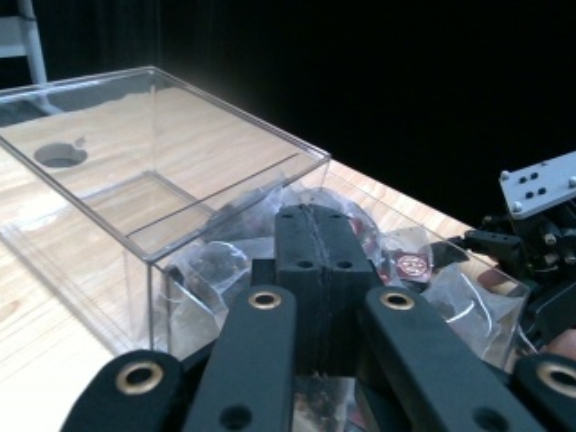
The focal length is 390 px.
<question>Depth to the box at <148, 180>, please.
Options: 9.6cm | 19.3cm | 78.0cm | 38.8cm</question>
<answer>38.8cm</answer>
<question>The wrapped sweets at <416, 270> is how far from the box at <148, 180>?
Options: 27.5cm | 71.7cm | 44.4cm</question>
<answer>27.5cm</answer>
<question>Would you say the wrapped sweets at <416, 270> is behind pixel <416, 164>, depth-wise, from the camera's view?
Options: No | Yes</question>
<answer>No</answer>
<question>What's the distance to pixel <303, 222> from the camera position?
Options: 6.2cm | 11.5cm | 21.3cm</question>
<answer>11.5cm</answer>
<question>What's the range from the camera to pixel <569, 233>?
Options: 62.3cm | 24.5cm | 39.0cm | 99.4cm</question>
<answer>24.5cm</answer>
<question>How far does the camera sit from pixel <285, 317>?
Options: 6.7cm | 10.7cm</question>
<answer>6.7cm</answer>
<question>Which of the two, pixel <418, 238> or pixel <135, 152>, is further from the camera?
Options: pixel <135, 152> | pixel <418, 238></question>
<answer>pixel <135, 152></answer>
